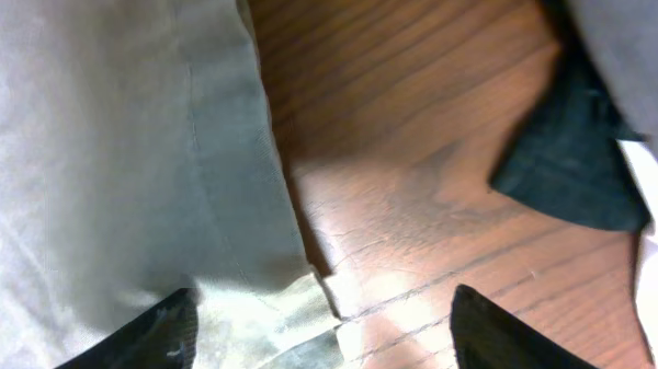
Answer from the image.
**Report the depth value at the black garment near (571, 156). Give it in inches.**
6 in

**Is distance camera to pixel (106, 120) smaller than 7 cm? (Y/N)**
N

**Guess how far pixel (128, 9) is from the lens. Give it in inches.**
4 in

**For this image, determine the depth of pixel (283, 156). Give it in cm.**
13 cm

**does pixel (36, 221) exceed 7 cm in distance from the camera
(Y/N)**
Y

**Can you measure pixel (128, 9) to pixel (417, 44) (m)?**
0.10 m

